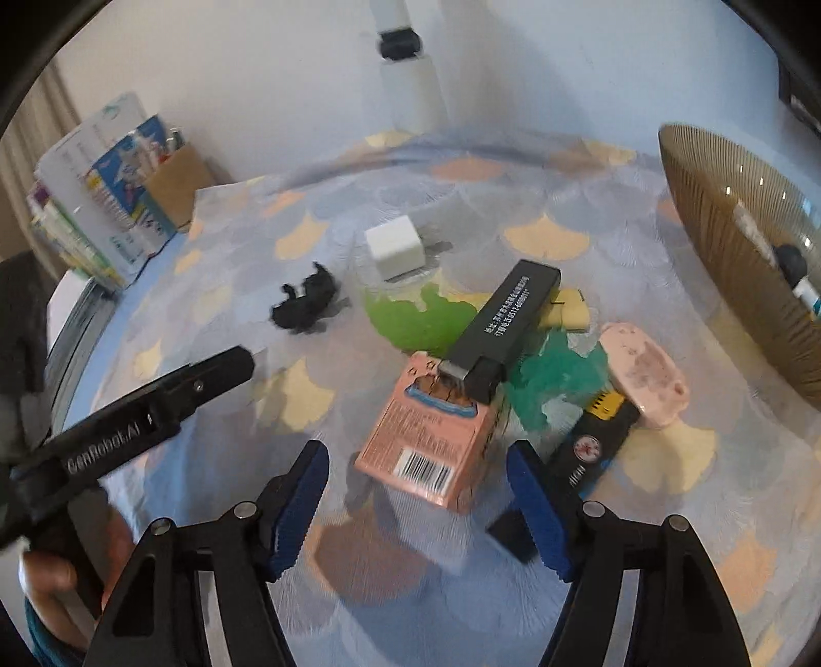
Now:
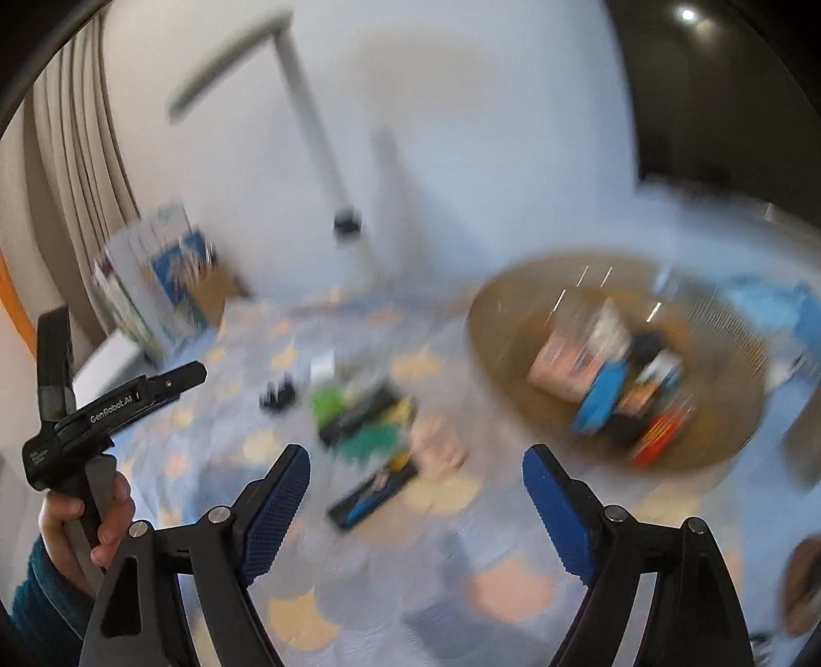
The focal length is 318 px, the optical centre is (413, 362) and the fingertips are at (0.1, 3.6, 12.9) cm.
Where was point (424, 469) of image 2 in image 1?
[643, 413]
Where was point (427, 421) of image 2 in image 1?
[620, 331]
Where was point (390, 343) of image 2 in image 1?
[494, 204]
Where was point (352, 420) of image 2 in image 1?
[513, 343]
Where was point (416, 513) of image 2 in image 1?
[649, 490]
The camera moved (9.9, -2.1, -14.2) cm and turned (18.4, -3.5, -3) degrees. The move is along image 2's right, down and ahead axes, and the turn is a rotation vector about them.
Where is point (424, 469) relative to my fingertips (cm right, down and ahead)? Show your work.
Match in image 1: (643, 413)
Lens distortion: too large to triangulate
Estimated depth ≈ 23.4 cm
Right of the camera ≈ 0.8 cm
Down from the camera ≈ 8.2 cm
From the fingertips = (right, down, depth) - fingertips = (0.8, 8.2, 23.4) - (0.1, 3.6, 12.9) = (0.7, 4.6, 10.5) cm
Between the fingers? no
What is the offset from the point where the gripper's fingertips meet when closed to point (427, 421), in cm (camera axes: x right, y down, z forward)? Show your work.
Match in image 1: (620, 331)
Lens distortion: too large to triangulate
Estimated depth ≈ 27.0 cm
Right of the camera = (x - centre x) × depth / focal length = (427 - 413) × 27.0 / 318 = 1.2 cm
Down from the camera = (y - centre y) × depth / focal length = (421 - 362) × 27.0 / 318 = 5.0 cm
From the fingertips = (right, down, depth) - fingertips = (1.2, 5.0, 27.0) - (0.1, 3.6, 12.9) = (1.1, 1.4, 14.1) cm
Between the fingers? no
